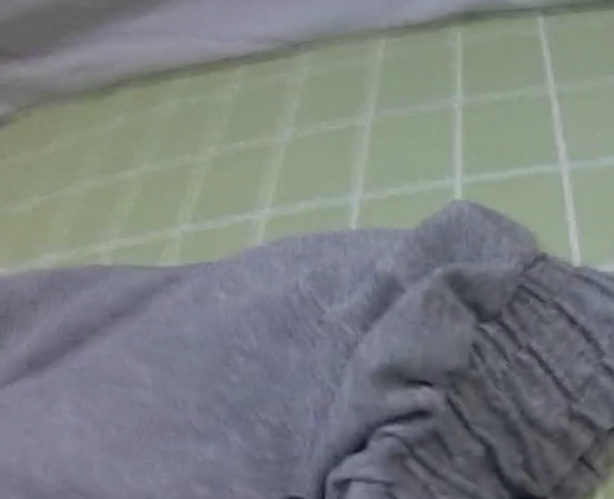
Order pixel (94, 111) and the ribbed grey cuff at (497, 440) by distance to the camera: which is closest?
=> The ribbed grey cuff at (497, 440).
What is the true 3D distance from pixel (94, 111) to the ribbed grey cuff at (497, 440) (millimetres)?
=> About 339 millimetres.
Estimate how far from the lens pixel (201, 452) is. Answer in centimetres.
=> About 16.3 centimetres.
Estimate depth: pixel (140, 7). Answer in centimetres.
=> About 36.8 centimetres.
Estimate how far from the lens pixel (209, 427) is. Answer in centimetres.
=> About 16.7 centimetres.
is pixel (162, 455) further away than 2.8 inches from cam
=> Yes.
